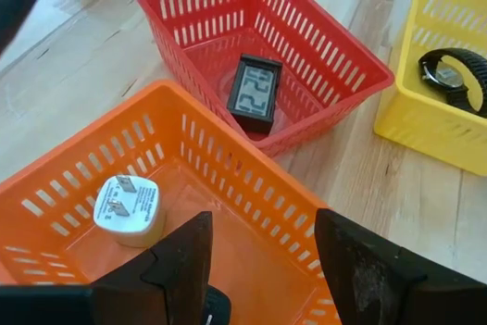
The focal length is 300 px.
To close up the space between the gripper and the red basket located at x=330, y=56, which way should the gripper move sideways? Answer: right
Hey, the place where the black watch located at x=462, y=80 is: how would the orange basket located at x=54, y=198 have to move to get there, in the camera's left/right, up/down and forward/back? Use centimetres. Answer: right 28.5, up 9.2, forward 11.1
Judging by the photo, is the red basket located at x=330, y=56 more to the left or more to the right than the black digital clock? Answer: right
Which way across the photo must the white plug be dragged so that it reaches the red basket located at x=330, y=56? Answer right or left. Answer: right
would the black digital clock travel farther from the camera or closer to it on its way to the white plug? Answer: closer
When the red basket located at x=330, y=56 is moved to the white plug, is the motion up or down in the image? Answer: down
Down or up in the picture: which way must the white plug go to end up at the black digital clock? Answer: up
